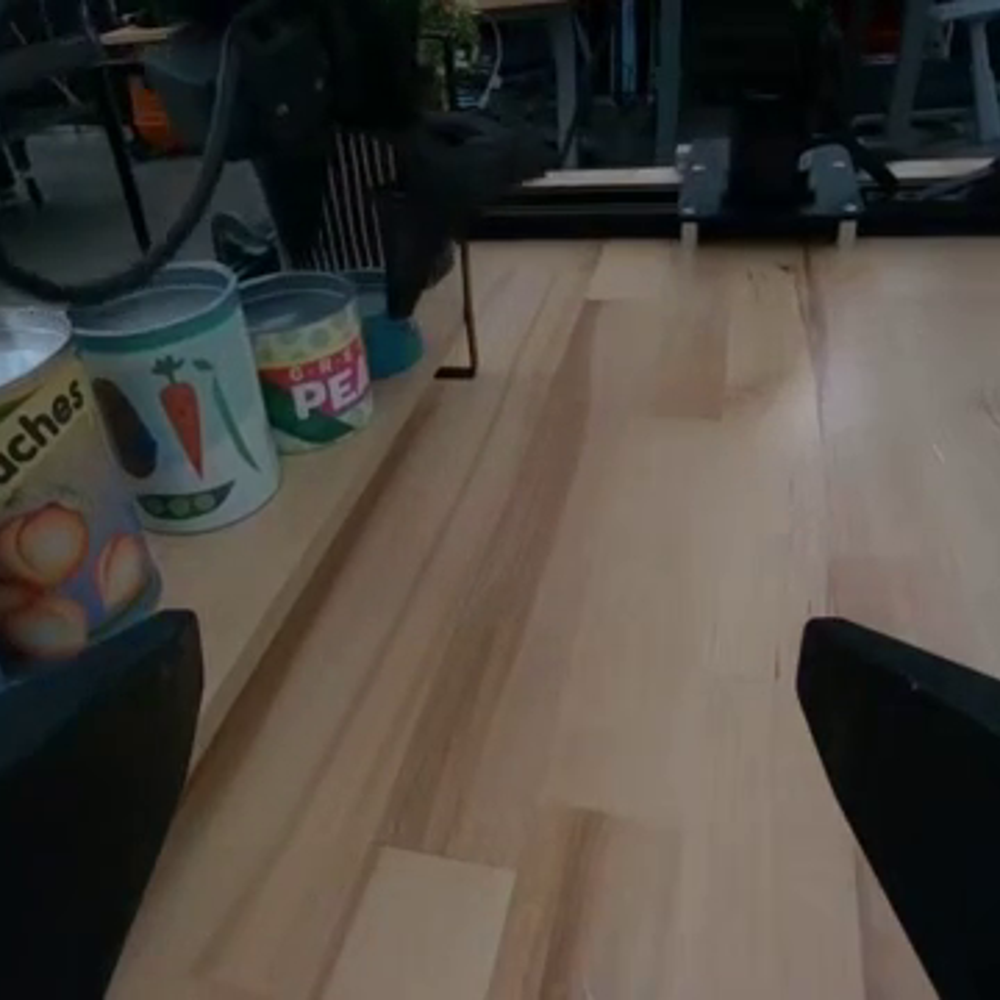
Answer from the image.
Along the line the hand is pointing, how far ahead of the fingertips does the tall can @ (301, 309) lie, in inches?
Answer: 11.2 inches in the pointing direction.
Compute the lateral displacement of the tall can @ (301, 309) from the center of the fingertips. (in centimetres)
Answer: Just about 6.8 centimetres to the left.
